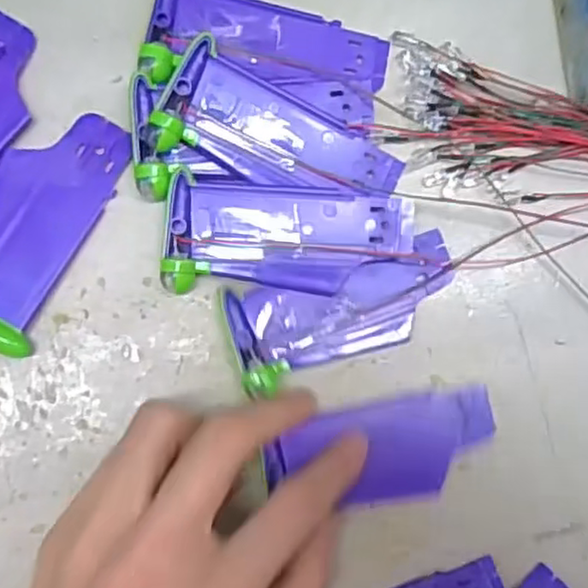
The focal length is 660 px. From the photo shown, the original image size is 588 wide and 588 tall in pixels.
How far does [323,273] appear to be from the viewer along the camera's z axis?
0.812ft

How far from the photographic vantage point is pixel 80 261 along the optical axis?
0.809 feet

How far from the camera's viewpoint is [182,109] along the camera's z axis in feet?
0.788

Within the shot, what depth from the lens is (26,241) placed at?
0.241 m

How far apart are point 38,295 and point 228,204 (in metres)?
0.075

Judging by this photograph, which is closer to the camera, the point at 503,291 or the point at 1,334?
the point at 1,334

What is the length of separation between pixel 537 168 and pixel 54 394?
20.5 centimetres

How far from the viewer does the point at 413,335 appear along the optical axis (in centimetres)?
25.5

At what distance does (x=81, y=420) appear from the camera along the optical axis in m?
0.241

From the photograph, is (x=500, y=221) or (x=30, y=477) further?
(x=500, y=221)

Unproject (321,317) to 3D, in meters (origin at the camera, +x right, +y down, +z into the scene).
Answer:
(0.011, 0.009, 0.249)

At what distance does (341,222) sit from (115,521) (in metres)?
0.128

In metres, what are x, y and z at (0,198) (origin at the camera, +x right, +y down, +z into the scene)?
(-0.104, -0.033, 0.242)

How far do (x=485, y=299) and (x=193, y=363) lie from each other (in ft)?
0.383

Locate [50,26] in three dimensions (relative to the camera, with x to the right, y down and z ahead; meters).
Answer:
(-0.090, -0.099, 0.254)

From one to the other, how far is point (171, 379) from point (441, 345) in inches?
4.09

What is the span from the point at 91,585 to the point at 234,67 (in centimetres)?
17.9

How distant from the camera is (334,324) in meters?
0.250

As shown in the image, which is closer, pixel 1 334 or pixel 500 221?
pixel 1 334

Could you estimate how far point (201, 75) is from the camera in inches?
9.52

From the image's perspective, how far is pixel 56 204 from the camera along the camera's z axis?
0.802 ft
